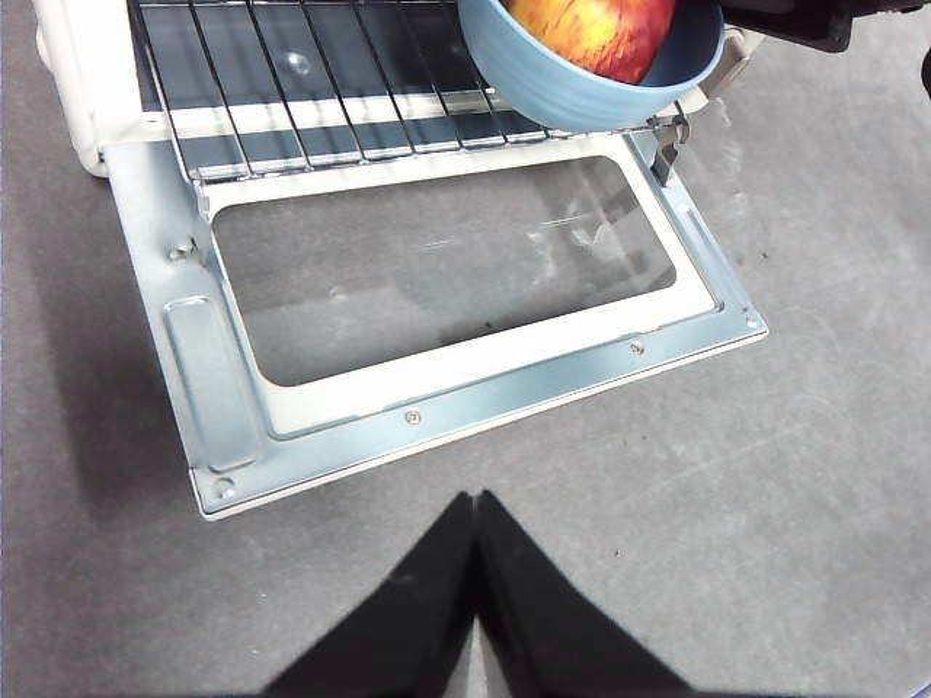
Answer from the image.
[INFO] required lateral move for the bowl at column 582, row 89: Right
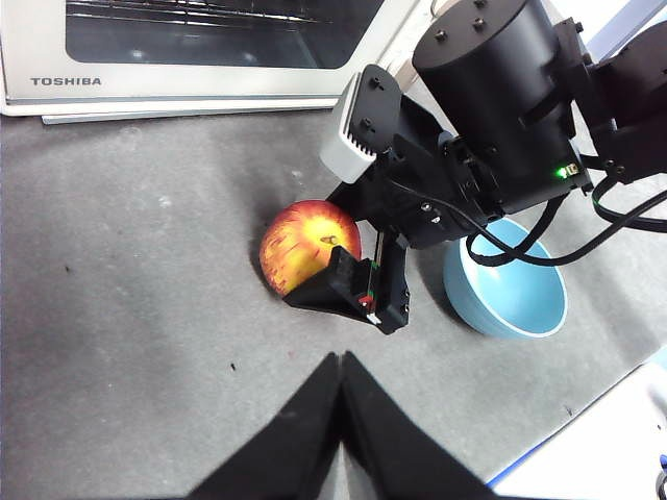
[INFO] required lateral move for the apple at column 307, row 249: Left
